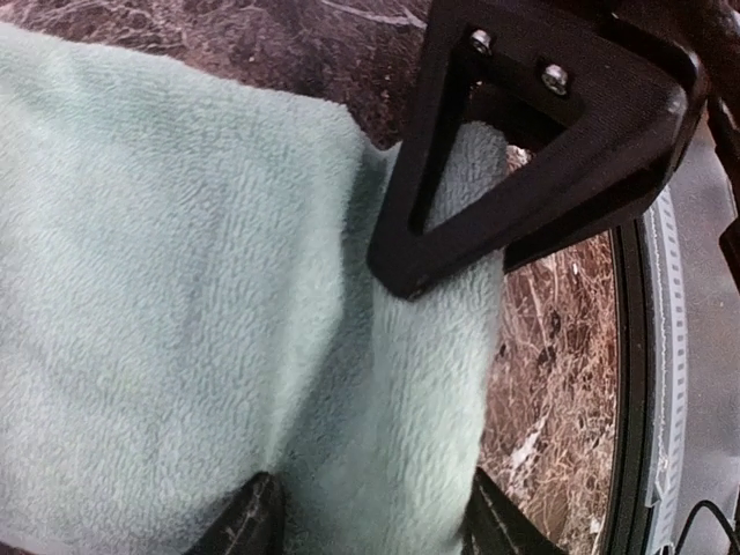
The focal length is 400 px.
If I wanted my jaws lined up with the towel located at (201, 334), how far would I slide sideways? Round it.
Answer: left: 4 centimeters
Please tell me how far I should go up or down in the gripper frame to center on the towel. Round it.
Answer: up: 4 centimeters
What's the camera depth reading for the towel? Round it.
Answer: 9 centimeters
